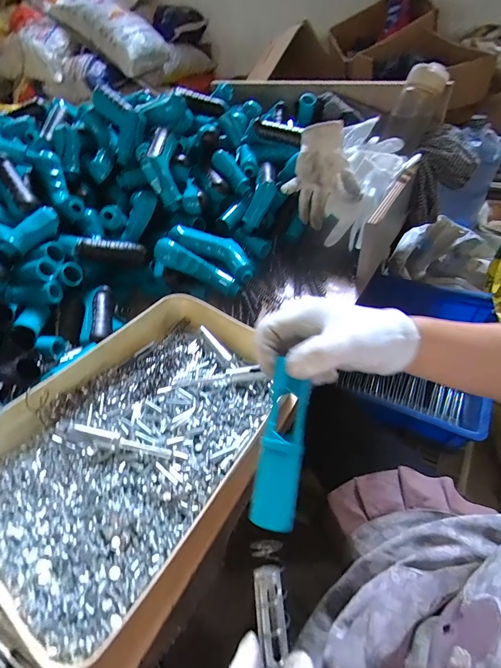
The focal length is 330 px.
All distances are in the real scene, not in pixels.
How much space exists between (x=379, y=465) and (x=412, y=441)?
0.084 metres

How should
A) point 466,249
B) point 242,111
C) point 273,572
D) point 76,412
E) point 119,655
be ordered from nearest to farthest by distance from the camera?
point 273,572
point 119,655
point 76,412
point 242,111
point 466,249

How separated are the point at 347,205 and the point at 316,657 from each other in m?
0.675

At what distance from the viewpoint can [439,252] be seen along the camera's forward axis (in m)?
0.907

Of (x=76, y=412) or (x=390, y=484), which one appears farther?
(x=390, y=484)

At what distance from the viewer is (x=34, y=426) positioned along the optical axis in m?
0.361

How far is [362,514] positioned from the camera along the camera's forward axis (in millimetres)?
462

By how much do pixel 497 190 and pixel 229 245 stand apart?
1.582m

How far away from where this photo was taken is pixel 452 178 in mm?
612

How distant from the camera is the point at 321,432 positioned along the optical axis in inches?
27.93

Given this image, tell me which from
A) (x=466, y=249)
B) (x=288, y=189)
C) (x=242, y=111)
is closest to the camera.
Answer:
(x=288, y=189)

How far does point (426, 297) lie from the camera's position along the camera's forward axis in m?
0.675

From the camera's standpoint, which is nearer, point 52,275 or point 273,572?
point 273,572

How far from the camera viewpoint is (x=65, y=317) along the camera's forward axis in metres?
0.470

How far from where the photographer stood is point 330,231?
22.60 inches

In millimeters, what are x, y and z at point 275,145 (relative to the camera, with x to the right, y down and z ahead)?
(47, -350, 620)

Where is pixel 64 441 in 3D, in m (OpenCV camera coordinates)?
(-0.197, 0.114, 0.354)

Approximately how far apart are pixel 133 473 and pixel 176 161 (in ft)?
1.644

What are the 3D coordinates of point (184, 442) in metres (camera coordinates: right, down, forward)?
(-0.066, 0.108, 0.335)

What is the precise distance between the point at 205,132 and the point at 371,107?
35.2 cm

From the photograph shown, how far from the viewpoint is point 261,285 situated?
571 millimetres

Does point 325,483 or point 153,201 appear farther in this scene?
point 325,483

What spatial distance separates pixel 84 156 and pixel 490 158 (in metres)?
1.419
